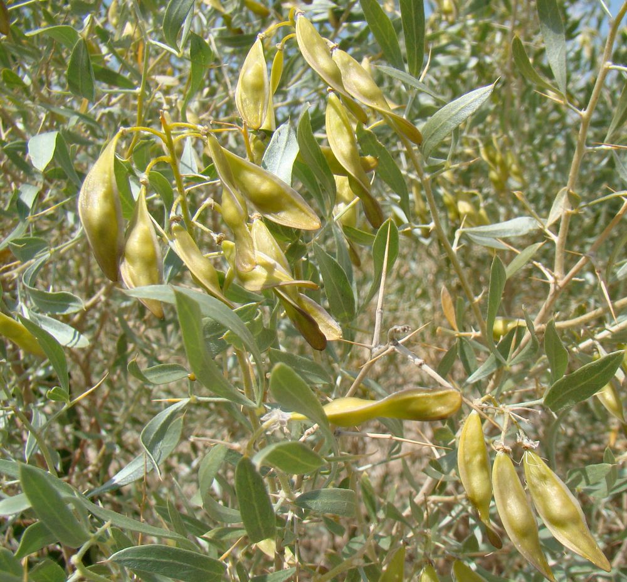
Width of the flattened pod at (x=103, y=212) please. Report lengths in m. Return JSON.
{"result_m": 0.008}
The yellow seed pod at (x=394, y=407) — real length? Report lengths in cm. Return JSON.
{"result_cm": 3.0}
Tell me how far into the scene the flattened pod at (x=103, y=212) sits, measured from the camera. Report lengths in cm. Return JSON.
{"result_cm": 17.7}
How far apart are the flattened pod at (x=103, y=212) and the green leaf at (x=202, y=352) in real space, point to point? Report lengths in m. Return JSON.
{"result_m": 0.035}
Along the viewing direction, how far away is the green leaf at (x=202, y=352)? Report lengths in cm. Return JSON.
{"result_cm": 16.1}
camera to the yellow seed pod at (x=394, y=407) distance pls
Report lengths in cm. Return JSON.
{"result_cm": 16.5}
